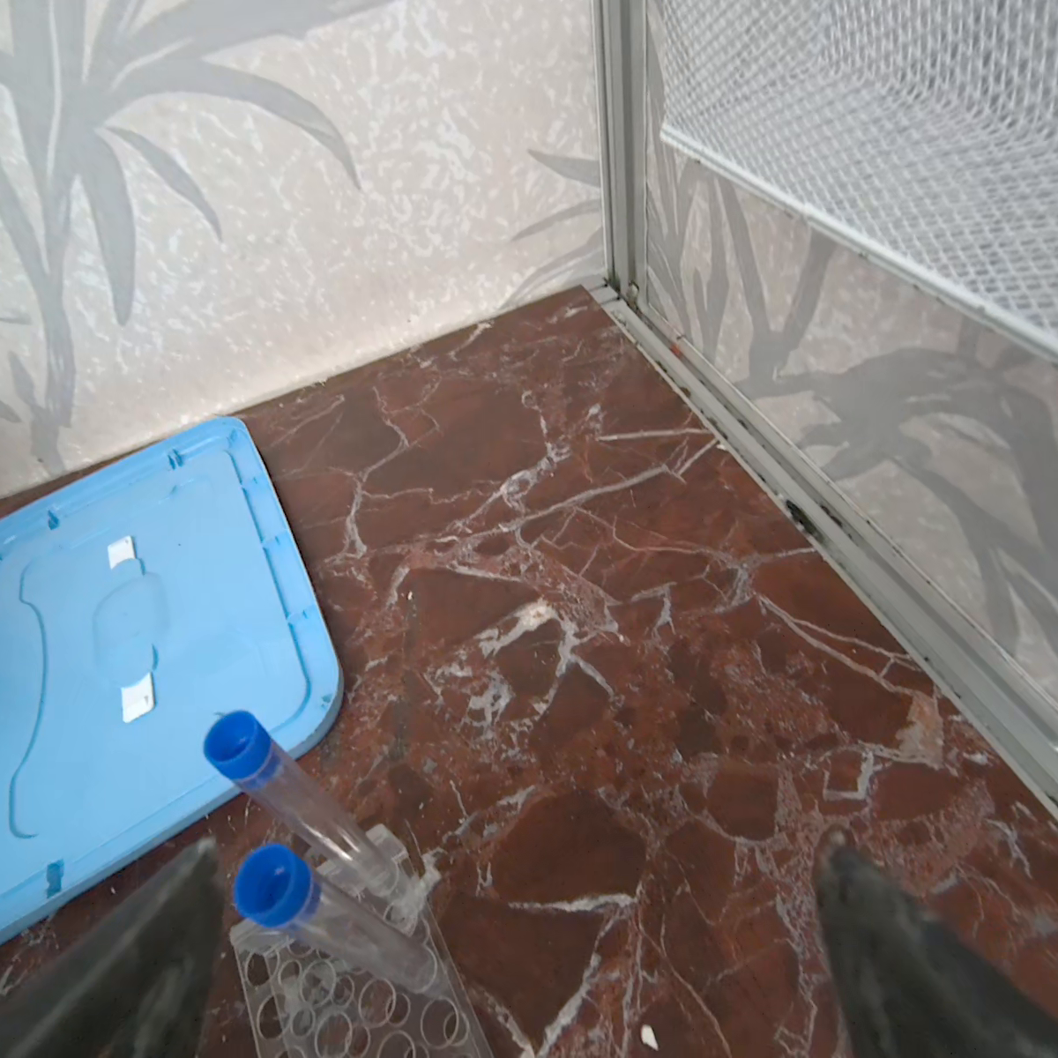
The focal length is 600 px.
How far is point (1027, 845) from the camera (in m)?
0.257
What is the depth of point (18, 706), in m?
0.392
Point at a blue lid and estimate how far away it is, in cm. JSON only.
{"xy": [272, 883], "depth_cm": 14.7}
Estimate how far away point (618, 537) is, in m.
0.399
